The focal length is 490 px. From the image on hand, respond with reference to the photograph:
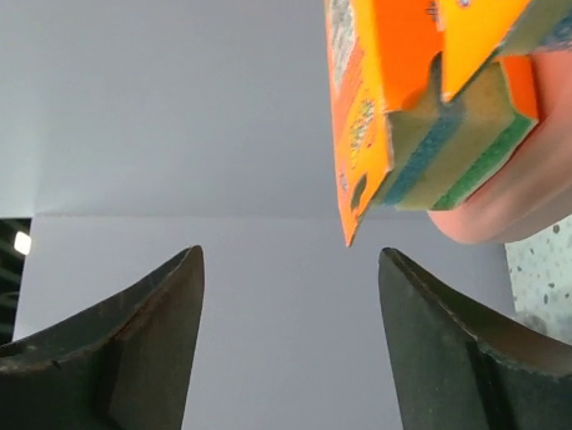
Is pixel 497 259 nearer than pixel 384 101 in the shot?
No

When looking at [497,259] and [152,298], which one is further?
[497,259]

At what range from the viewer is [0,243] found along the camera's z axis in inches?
115.05

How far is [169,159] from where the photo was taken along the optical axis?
0.75 metres

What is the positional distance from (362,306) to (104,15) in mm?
669

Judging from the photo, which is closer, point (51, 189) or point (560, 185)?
point (560, 185)

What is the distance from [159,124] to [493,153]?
562 millimetres

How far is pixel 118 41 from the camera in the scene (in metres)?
0.50

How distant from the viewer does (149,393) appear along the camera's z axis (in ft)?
0.31

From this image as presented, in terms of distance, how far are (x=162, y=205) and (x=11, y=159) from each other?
0.27m

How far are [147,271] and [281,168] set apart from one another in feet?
1.14

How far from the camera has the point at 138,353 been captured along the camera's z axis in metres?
0.09

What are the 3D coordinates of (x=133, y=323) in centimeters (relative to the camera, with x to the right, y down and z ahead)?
(-2.7, 1.9, 8.8)

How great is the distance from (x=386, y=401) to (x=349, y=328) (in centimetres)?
14.2

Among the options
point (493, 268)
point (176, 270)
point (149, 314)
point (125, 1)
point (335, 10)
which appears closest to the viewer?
point (149, 314)

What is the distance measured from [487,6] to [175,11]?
444mm

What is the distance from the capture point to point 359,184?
0.17m

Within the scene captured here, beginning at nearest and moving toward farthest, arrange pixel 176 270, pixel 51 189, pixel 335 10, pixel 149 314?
pixel 149 314 < pixel 176 270 < pixel 335 10 < pixel 51 189

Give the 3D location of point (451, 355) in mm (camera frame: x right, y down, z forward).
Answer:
(27, 23, 81)

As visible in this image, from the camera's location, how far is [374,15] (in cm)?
14.2

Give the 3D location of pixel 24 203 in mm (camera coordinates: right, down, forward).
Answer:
(-474, -22, 892)

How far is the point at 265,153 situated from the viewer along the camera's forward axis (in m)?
0.74

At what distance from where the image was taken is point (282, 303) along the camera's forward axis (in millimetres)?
925
